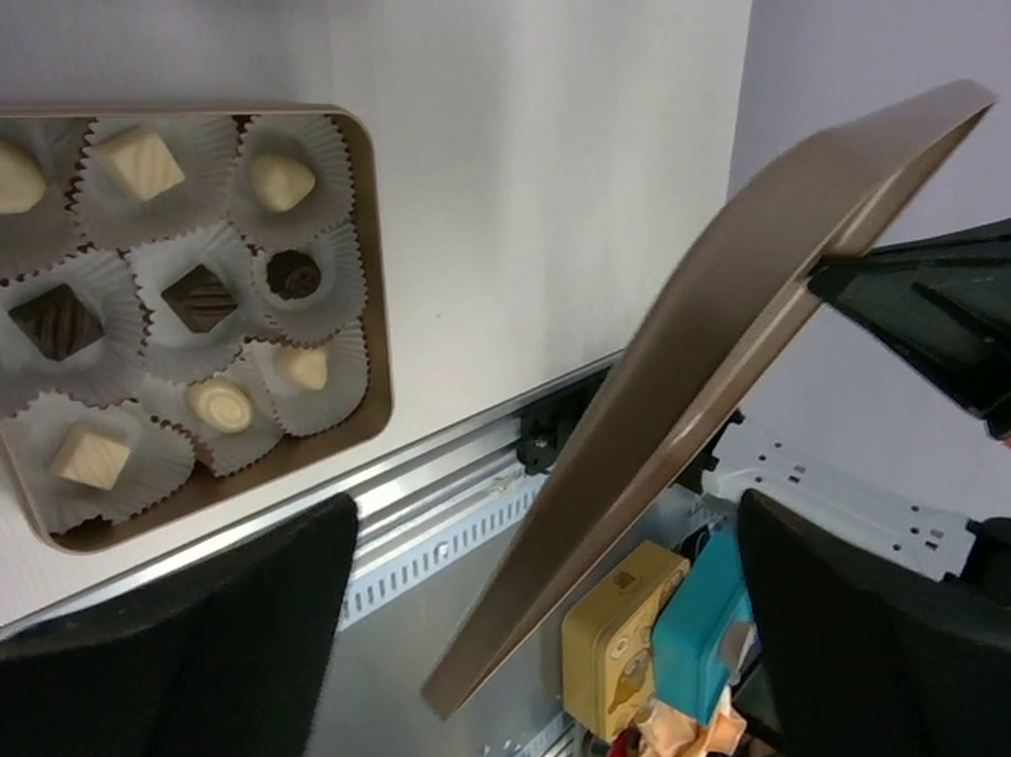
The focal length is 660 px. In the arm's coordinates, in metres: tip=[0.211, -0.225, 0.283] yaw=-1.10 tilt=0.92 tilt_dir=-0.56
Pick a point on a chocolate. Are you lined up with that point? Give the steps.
Chocolate: pixel (138, 163)
Where the gripper would land if lowered straight down: (137, 292)
Gap right in the picture ≈ 0.017 m
Gap up in the picture ≈ 0.053 m
Picture right, in the arm's axes = (cos(yaw), sin(yaw)) = (cos(-1.10), sin(-1.10)) = (0.454, -0.891)
Picture up, in the arm's axes = (-sin(yaw), cos(yaw)) = (0.891, 0.454)
Move = gap right × picture right + gap up × picture up = 0.017 × (0.454, -0.891) + 0.053 × (0.891, 0.454) = (0.055, 0.009) m
Target = tip + move = (0.211, -0.225) + (0.055, 0.009) = (0.266, -0.216) m
Distance to move = √(0.055² + 0.009²) = 0.056 m
Lined up (within 0.02 m)? 0.056 ≥ 0.02, so no
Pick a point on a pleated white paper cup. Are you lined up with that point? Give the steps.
Pleated white paper cup: pixel (148, 482)
Where the gripper would land if lowered straight down: (137, 292)
Gap right in the picture ≈ -0.017 m
Gap up in the picture ≈ -0.099 m
Picture right, in the arm's axes = (cos(yaw), sin(yaw)) = (cos(-1.10), sin(-1.10)) = (0.454, -0.891)
Picture up, in the arm's axes = (-sin(yaw), cos(yaw)) = (0.891, 0.454)
Move = gap right × picture right + gap up × picture up = -0.017 × (0.454, -0.891) + (-0.099) × (0.891, 0.454) = (-0.096, -0.030) m
Target = tip + move = (0.211, -0.225) + (-0.096, -0.030) = (0.115, -0.255) m
Distance to move = √((-0.096)² + (-0.030)²) = 0.101 m
Lined up (within 0.02 m)? 0.101 ≥ 0.02, so no
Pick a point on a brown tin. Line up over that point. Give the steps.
Brown tin: pixel (378, 336)
Where the gripper would land if lowered straight down: (137, 292)
Gap right in the picture ≈ 0.115 m
Gap up in the picture ≈ -0.050 m
Picture right, in the arm's axes = (cos(yaw), sin(yaw)) = (cos(-1.10), sin(-1.10)) = (0.454, -0.891)
Picture up, in the arm's axes = (-sin(yaw), cos(yaw)) = (0.891, 0.454)
Move = gap right × picture right + gap up × picture up = 0.115 × (0.454, -0.891) + (-0.050) × (0.891, 0.454) = (0.008, -0.125) m
Target = tip + move = (0.211, -0.225) + (0.008, -0.125) = (0.219, -0.350) m
Distance to move = √(0.008² + (-0.125)²) = 0.125 m
Lined up before the move (within 0.02 m)? 0.125 ≥ 0.02, so no
